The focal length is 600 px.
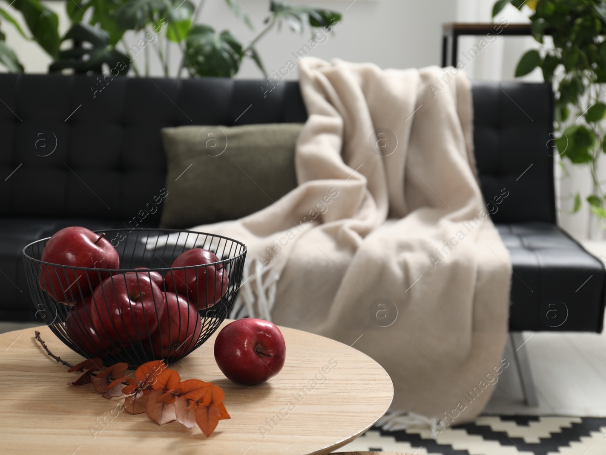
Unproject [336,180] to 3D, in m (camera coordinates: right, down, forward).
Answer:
(0.09, -0.13, 1.71)

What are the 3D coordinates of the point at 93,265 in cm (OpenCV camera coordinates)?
(-23, 4, 65)

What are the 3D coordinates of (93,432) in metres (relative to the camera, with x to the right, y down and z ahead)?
(-0.19, 0.18, 0.54)

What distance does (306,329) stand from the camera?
56.8 inches

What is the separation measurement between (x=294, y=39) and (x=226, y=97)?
1.48 meters

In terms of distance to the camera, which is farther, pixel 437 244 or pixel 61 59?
pixel 61 59

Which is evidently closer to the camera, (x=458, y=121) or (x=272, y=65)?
(x=458, y=121)

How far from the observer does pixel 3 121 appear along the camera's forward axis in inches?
74.5

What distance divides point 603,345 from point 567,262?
27.1 inches

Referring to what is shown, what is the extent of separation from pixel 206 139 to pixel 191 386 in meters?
1.30

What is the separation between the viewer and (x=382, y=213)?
1.74 meters

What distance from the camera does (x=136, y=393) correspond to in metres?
0.59

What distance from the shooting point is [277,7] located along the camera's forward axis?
235 cm

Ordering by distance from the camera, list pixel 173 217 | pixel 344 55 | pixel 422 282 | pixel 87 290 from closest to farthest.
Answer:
pixel 87 290
pixel 422 282
pixel 173 217
pixel 344 55

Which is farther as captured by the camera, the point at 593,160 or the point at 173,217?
the point at 593,160

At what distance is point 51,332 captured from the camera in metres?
0.80

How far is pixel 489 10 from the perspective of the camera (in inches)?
122

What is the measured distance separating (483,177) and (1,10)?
1.77 meters

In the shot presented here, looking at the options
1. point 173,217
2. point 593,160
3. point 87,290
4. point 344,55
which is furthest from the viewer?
point 344,55

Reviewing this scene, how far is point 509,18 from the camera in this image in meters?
3.04

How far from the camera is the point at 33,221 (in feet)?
5.79

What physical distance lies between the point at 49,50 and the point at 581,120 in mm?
2120

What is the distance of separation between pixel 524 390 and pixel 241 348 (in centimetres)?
110
